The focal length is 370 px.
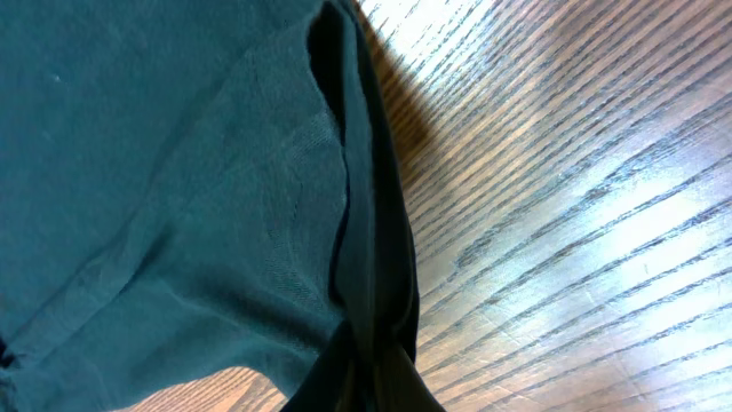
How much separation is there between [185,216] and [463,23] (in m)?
0.131

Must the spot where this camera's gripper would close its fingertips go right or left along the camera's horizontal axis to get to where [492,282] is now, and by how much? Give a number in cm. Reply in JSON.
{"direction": "right", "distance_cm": 4.6}

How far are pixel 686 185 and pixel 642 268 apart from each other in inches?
1.10

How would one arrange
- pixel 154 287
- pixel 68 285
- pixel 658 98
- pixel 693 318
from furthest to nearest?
pixel 68 285
pixel 154 287
pixel 693 318
pixel 658 98

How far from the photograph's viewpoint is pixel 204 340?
19.8 cm

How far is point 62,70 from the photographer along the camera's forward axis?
14.4 cm

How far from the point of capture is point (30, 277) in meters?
0.228

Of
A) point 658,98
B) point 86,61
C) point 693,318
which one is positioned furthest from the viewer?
point 86,61

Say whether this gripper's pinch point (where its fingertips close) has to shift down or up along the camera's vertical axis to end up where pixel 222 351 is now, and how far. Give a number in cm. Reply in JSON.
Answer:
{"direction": "down", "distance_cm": 4.4}

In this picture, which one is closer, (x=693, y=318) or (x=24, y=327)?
(x=693, y=318)

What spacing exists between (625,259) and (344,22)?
0.109 metres

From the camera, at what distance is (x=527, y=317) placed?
13.3cm

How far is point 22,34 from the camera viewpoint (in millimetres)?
141

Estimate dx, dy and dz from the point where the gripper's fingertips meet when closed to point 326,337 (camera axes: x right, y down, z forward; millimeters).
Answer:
(-15, 22, 65)

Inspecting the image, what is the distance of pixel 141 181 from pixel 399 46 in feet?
0.405

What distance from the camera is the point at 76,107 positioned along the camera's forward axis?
0.151 metres

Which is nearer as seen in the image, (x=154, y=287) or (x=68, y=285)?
(x=154, y=287)

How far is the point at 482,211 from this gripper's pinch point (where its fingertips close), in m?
0.057

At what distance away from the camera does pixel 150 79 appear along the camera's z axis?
134mm

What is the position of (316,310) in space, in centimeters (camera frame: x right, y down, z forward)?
(-2.0, 4.5, 15.7)

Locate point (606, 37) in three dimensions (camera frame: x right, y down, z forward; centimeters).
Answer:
(6.0, -4.1, 9.0)

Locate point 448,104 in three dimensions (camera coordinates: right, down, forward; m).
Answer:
(0.025, -0.029, 0.108)

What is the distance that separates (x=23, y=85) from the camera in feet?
0.506

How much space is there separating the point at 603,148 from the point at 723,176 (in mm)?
29

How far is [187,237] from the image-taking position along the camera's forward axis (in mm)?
165

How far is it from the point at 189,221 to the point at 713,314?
18.9 cm

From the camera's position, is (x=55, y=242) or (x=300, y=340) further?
(x=55, y=242)
